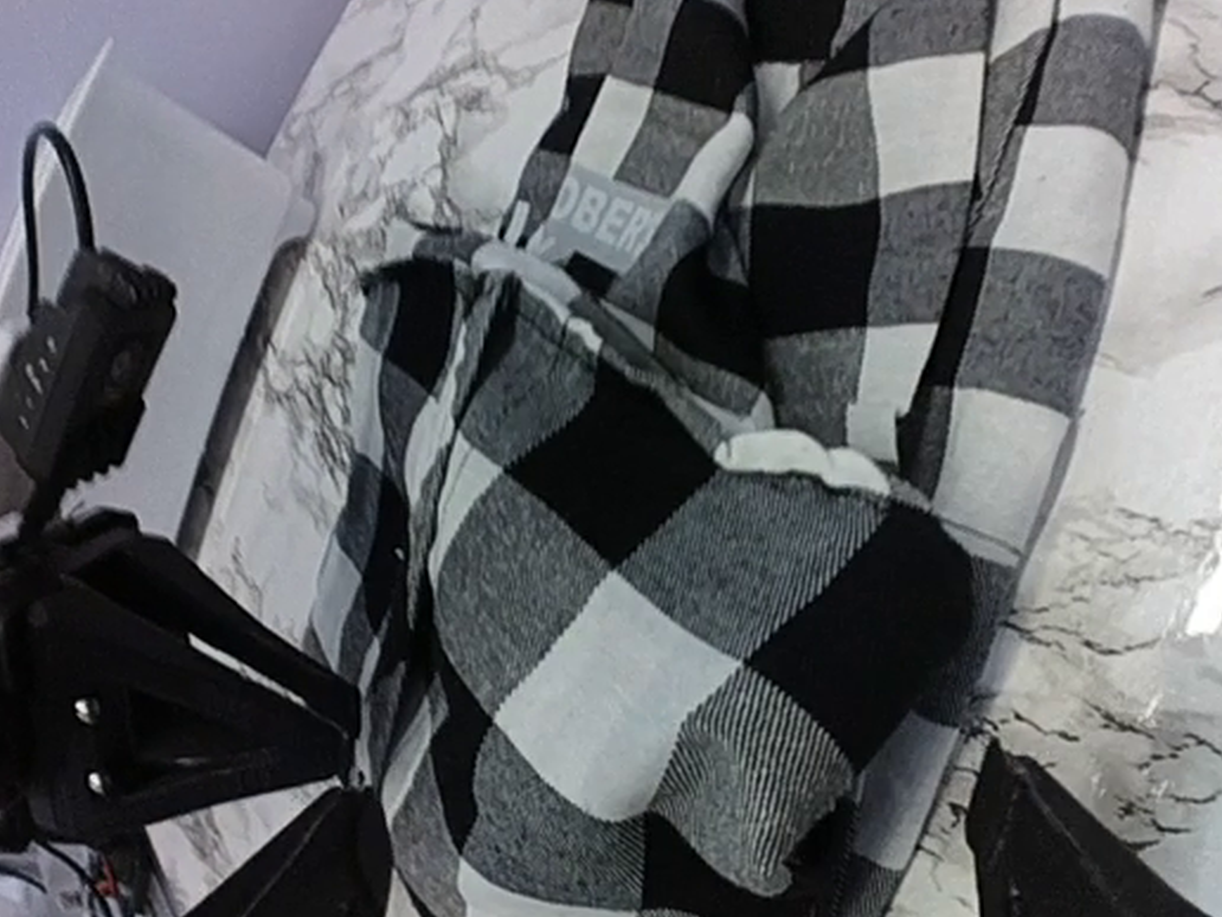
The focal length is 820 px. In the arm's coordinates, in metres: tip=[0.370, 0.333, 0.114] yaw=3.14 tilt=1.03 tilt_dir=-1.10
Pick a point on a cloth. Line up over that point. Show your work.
Cloth: at (775, 328)
Going straight down, the gripper lands at: (753, 823)
Offset right in the image ≈ -0.023 m (measured parallel to the ground, though from here the point appears right of the landing spot)
Offset up in the image ≈ 0.119 m
Image right, in the arm's axes = (cos(yaw), sin(yaw)) = (cos(3.14), sin(3.14)) = (-1.000, 0.002)
Image up, in the arm's axes = (-sin(yaw), cos(yaw)) = (-0.002, -1.000)
Move = offset right × image right + offset up × image up = -0.023 × (-1.000, 0.002) + 0.119 × (-0.002, -1.000) = (0.023, -0.119) m
Target = tip + move = (0.370, 0.333) + (0.023, -0.119) = (0.393, 0.214) m
Length of the move = √(0.023² + (-0.119)²) = 0.121 m
Lined up before moving (within 0.02 m)? 0.121 ≥ 0.02, so no
